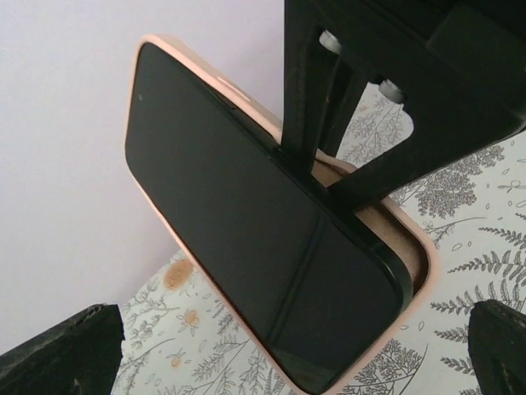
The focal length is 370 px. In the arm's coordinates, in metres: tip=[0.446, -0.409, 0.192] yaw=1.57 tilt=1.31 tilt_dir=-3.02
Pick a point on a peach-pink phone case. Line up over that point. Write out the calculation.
Peach-pink phone case: pixel (426, 267)
Spot straight below the gripper: (344, 376)
Gap right in the image ≈ 0.035 m
Gap up in the image ≈ 0.019 m
Image right, in the arm's axes = (cos(yaw), sin(yaw)) = (cos(1.57), sin(1.57)) = (0.001, 1.000)
Image up, in the arm's axes = (-sin(yaw), cos(yaw)) = (-1.000, 0.001)
Move = gap right × image right + gap up × image up = 0.035 × (0.001, 1.000) + 0.019 × (-1.000, 0.001) = (-0.019, 0.035) m
Target = tip + move = (0.446, -0.409) + (-0.019, 0.035) = (0.427, -0.374) m
Length of the move = √((-0.019)² + 0.035²) = 0.040 m
Lined up to begin with (within 0.02 m)? 0.040 ≥ 0.02, so no
